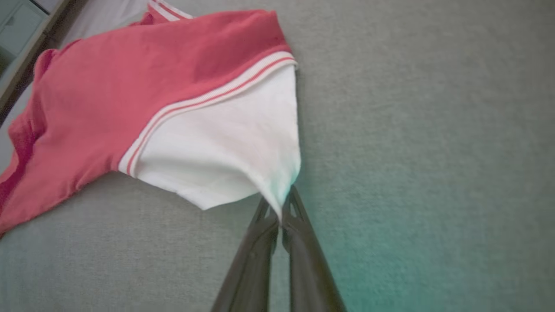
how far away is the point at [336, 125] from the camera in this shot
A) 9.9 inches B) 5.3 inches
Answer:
B
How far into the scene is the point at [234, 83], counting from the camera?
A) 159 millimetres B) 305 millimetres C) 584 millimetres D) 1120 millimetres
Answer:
A
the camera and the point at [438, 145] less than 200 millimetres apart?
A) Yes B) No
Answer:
A
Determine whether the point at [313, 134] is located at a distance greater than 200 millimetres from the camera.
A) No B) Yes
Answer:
A
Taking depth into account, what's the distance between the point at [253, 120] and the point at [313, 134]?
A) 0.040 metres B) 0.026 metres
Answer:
A
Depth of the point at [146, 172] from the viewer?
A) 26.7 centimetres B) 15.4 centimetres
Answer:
B
